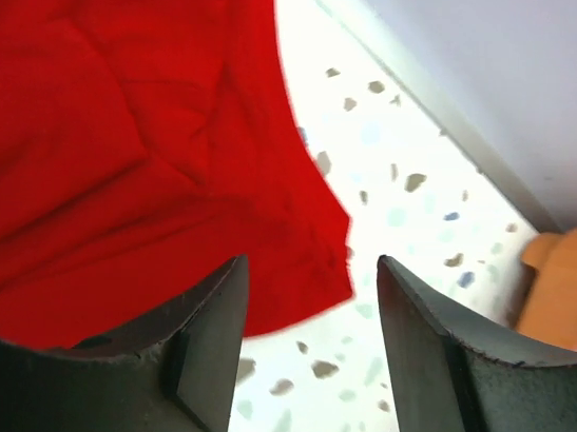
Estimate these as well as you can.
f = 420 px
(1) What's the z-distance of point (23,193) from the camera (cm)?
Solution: 17.0 cm
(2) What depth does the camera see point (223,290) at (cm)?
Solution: 11.1 cm
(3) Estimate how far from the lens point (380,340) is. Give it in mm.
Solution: 274 mm
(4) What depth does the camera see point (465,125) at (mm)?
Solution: 289 mm
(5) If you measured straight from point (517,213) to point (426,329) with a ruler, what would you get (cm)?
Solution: 29.4 cm
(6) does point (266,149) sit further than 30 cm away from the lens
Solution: No
